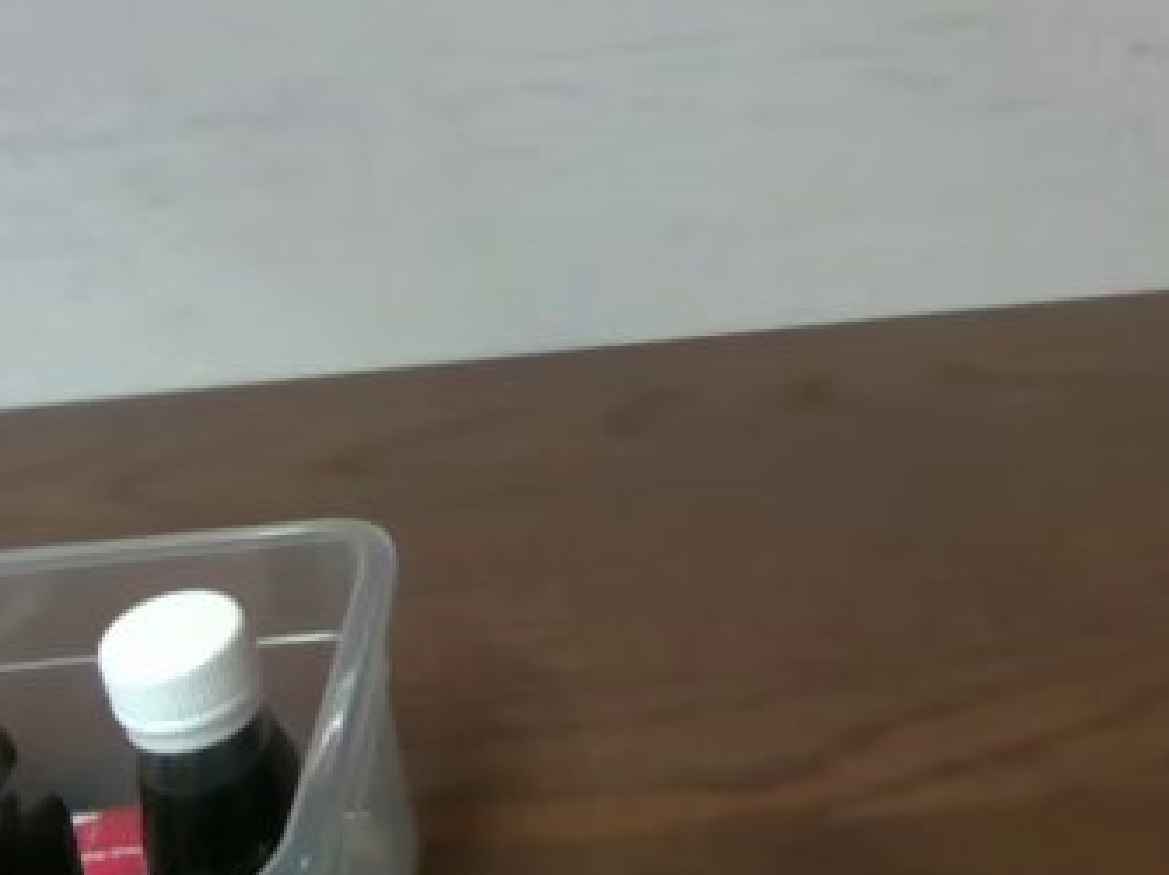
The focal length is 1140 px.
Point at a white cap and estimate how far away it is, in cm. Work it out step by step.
Pixel: (180, 670)
Edge pixels: (157, 600), (206, 747)
Apparent size = sqrt((206 - 157)^2 + (747 - 600)^2) = 155 px
True size ≈ 3.2 cm
Depth = focal length * true size / apparent size = 1140 * 3.2 / 155 = 23.5 cm
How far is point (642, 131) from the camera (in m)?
0.56
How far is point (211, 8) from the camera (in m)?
0.53
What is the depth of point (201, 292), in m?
0.60
